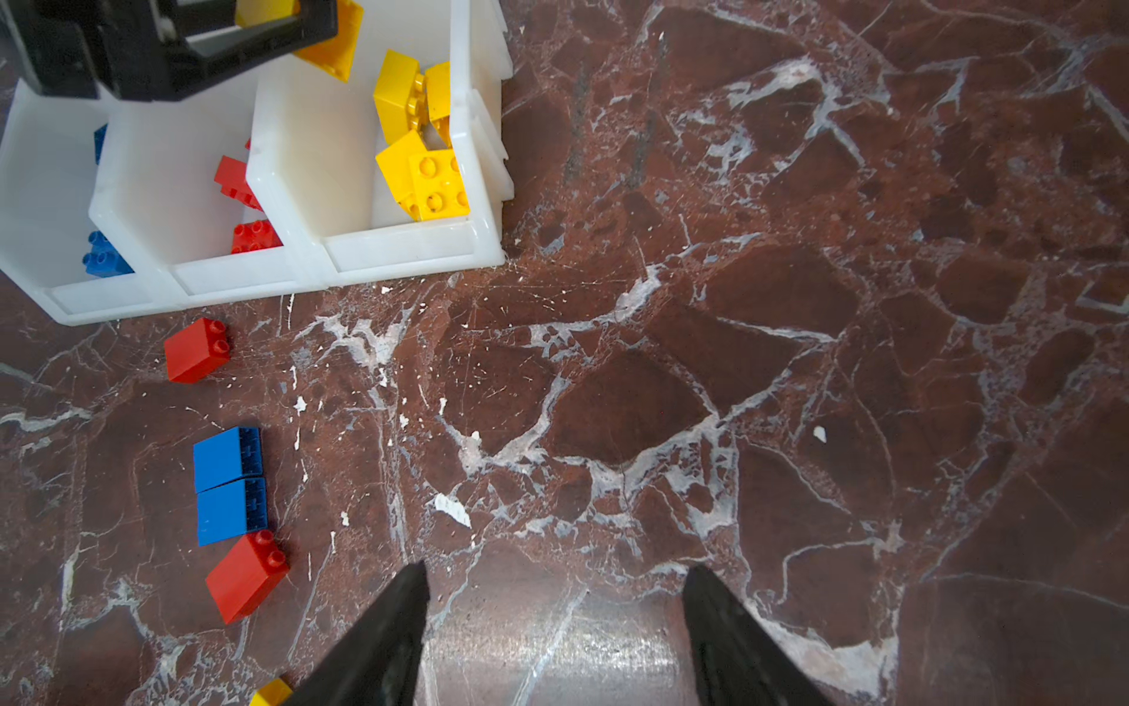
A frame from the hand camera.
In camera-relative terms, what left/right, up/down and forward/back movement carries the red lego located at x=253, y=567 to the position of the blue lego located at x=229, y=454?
3.1 cm left; 6.0 cm up; 2.1 cm forward
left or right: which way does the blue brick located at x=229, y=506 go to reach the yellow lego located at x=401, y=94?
Right
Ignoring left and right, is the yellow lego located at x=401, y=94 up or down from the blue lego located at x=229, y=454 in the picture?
Up
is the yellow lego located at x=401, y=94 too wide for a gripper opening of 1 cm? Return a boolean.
True
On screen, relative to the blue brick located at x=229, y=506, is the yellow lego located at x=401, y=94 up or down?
Up
